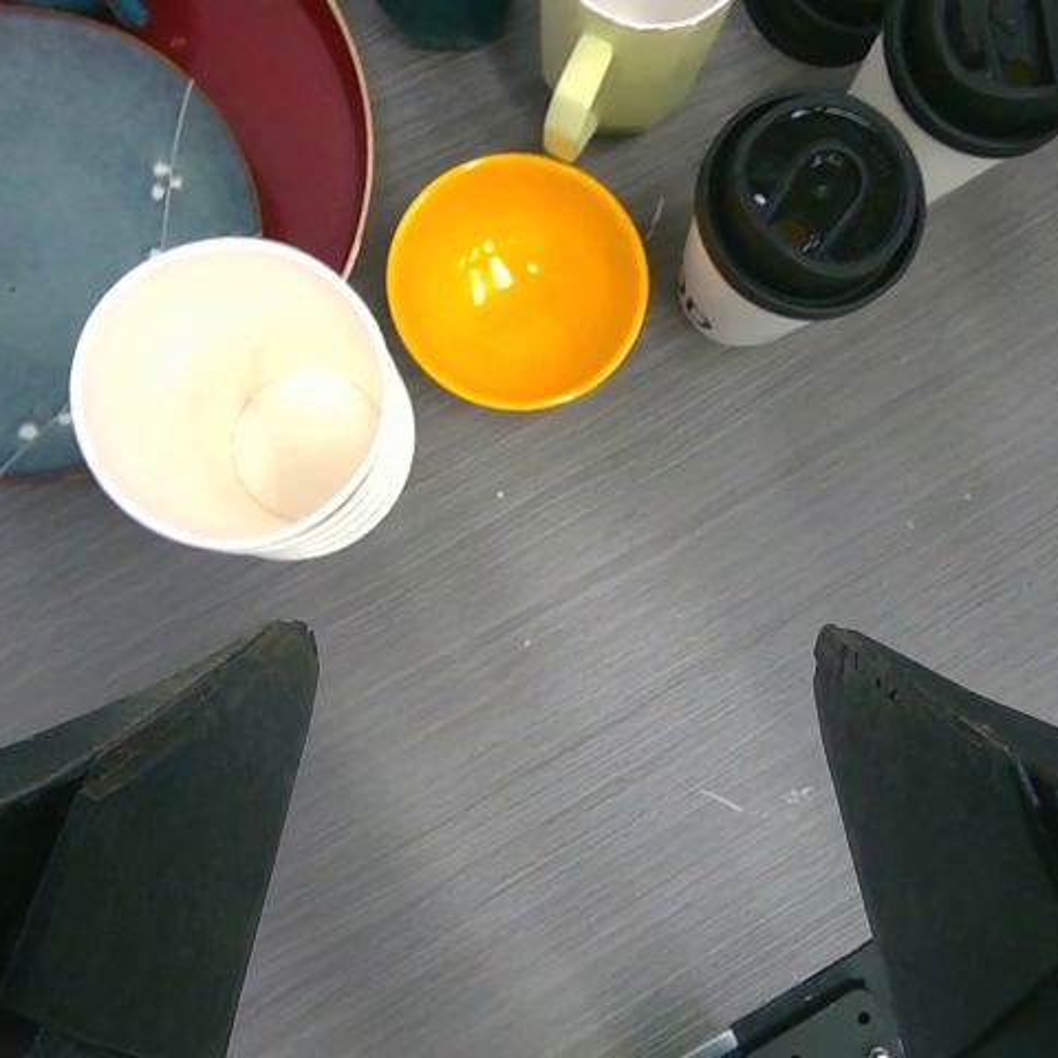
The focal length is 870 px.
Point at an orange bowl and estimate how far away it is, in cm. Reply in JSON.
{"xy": [519, 265], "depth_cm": 40.4}
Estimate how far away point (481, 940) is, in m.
0.417
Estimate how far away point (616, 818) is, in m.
0.425
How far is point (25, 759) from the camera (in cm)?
8.6
